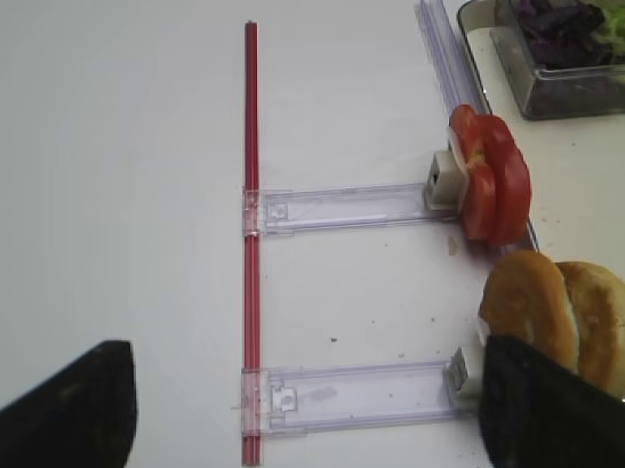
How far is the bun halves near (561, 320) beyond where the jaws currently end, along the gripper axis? approximately 0.12 m
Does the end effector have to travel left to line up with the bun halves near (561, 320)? no
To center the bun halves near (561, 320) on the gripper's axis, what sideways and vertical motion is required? right: 0.12 m, then down: 0.05 m
